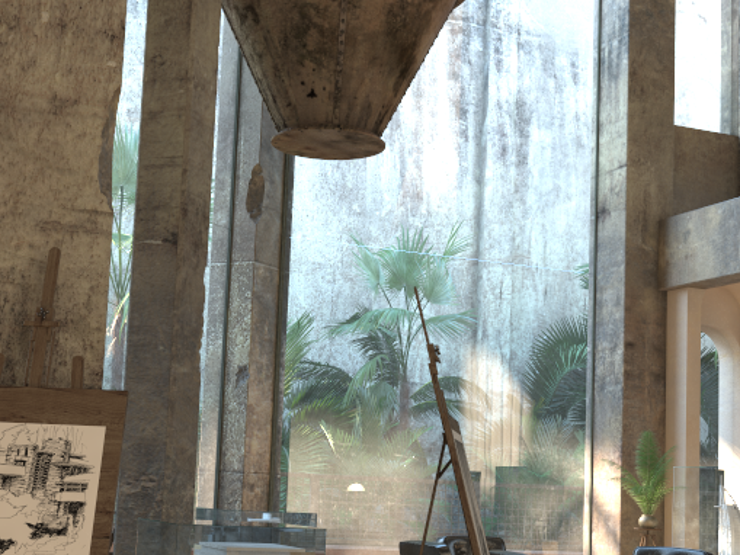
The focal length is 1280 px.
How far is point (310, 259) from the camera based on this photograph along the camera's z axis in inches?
2044

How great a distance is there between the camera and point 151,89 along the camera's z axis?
7.24 m

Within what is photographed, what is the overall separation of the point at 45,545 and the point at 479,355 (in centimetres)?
5099

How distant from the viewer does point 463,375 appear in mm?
53731

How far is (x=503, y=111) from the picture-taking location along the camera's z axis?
56893 mm

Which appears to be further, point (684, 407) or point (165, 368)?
point (684, 407)

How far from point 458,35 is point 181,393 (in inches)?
1998

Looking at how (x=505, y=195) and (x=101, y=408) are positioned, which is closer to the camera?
(x=101, y=408)

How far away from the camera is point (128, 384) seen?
22.9 ft

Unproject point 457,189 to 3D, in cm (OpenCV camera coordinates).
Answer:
(373, -376, 5553)

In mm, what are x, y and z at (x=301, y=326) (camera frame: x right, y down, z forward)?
(-2663, 1902, 49392)

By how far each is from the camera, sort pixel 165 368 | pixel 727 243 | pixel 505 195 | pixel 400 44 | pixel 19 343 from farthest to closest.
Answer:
pixel 505 195, pixel 727 243, pixel 400 44, pixel 165 368, pixel 19 343

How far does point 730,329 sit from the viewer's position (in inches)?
523

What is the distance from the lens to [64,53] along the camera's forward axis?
5438 millimetres

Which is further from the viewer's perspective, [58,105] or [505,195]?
[505,195]

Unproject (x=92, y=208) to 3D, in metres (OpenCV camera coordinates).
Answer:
(-1.18, -0.29, 5.39)

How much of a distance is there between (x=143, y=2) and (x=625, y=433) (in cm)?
3765

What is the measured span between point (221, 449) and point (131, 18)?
38.3m

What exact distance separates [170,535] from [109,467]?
42576 mm

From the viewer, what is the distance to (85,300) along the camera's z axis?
533 cm

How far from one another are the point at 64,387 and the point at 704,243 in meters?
8.39

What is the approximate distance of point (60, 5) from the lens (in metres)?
5.46

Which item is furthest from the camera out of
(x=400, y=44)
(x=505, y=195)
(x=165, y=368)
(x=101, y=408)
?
(x=505, y=195)
